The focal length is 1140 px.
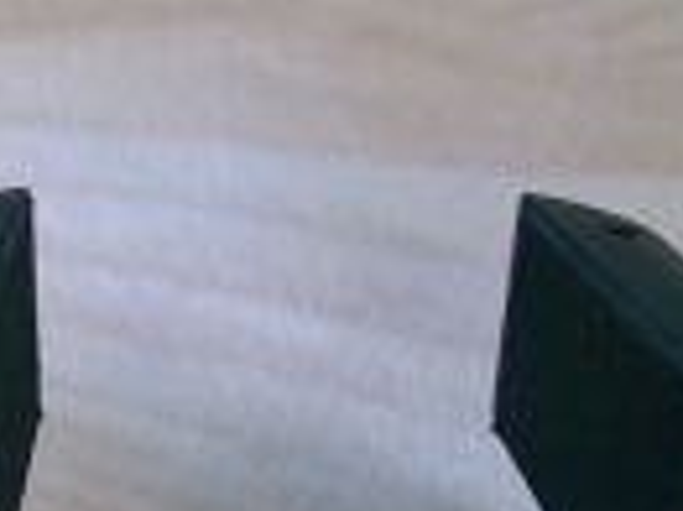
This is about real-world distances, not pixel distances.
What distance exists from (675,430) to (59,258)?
9.4cm

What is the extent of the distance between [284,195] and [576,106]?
4.2cm

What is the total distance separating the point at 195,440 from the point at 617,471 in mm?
65

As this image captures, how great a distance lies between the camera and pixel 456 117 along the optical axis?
16.1cm

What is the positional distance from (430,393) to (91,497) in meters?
0.044

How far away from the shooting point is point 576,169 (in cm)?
15.8

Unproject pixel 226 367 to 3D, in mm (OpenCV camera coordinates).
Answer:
(-15, 14, 144)

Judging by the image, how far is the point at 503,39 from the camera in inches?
6.59

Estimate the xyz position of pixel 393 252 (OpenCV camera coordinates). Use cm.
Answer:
(0.6, 0.0, 15.2)

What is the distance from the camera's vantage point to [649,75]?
166 millimetres

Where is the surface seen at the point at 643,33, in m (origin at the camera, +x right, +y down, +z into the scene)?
(0.042, -0.032, 0.169)

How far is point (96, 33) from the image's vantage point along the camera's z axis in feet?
0.550

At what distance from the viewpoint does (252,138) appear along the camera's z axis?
15.9 cm

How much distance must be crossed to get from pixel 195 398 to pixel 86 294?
0.069 feet

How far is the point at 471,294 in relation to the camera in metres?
0.150

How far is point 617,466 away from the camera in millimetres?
88

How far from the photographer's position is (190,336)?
0.146 meters
